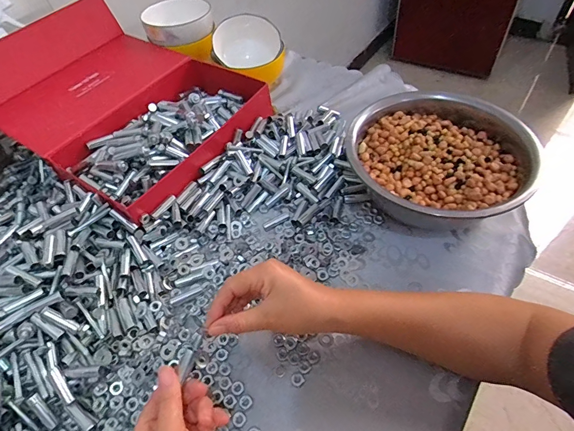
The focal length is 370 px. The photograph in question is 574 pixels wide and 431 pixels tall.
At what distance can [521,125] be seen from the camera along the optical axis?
477mm

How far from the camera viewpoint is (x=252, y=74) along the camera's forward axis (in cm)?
70.1

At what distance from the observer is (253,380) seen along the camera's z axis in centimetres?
38.7

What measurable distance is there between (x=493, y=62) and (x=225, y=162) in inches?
75.97

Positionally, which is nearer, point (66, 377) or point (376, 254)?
point (66, 377)

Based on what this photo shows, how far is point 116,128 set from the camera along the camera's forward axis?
592 mm

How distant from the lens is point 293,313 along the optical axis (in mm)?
337

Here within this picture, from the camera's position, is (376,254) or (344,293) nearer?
(344,293)

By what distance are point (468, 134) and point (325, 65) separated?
1.149ft

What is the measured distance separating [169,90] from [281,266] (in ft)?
1.413

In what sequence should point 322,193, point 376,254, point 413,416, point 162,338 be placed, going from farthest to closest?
point 322,193
point 376,254
point 162,338
point 413,416

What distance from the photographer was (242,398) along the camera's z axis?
14.83 inches

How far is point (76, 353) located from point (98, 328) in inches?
1.22

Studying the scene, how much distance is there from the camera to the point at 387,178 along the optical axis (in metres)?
0.476

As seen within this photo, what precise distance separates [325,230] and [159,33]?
1.625ft

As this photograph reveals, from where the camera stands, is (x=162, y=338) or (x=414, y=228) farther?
(x=414, y=228)

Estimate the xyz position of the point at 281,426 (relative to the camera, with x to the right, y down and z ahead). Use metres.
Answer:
(-0.005, 0.206, 0.359)

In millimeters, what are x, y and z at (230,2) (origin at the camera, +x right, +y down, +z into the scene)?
(-169, -638, 1104)

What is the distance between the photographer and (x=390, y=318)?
1.140 ft

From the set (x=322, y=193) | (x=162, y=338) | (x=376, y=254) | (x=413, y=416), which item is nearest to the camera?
(x=413, y=416)

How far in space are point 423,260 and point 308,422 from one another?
0.762 ft

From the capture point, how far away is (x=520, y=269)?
46.0cm

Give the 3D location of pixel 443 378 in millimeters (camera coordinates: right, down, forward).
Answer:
(161, 168, 379)
